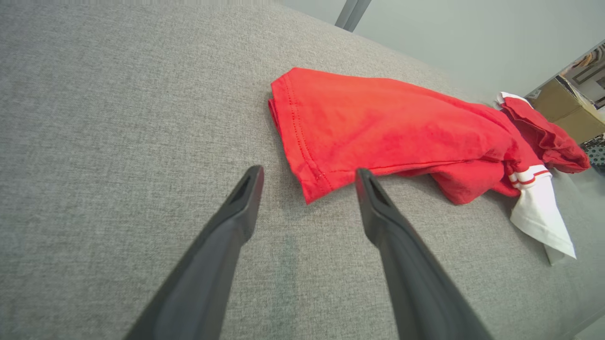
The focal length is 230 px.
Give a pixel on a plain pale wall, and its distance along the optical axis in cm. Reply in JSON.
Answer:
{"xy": [448, 28], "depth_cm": 64.5}

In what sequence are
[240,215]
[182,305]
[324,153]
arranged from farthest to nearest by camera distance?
1. [324,153]
2. [240,215]
3. [182,305]

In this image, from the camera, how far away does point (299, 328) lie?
13.2cm

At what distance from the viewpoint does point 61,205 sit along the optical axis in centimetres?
11.2

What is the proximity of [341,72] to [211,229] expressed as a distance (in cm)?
24.3

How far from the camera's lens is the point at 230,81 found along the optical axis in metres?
0.19

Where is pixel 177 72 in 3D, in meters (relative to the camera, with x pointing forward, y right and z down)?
(0.177, -0.095, -0.071)

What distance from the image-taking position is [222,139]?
0.16 meters

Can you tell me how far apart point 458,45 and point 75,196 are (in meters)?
0.92

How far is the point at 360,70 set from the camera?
28.7 centimetres

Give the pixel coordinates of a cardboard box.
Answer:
[567,108]

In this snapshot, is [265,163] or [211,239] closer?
[211,239]

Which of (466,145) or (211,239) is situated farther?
(466,145)

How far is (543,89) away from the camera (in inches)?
35.07

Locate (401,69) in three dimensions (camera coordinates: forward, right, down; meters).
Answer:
(0.345, 0.153, -0.144)

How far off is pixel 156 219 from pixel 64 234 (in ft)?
0.13

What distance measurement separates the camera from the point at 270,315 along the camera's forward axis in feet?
0.42

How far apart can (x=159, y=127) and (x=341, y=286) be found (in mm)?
158

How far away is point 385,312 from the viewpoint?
155mm
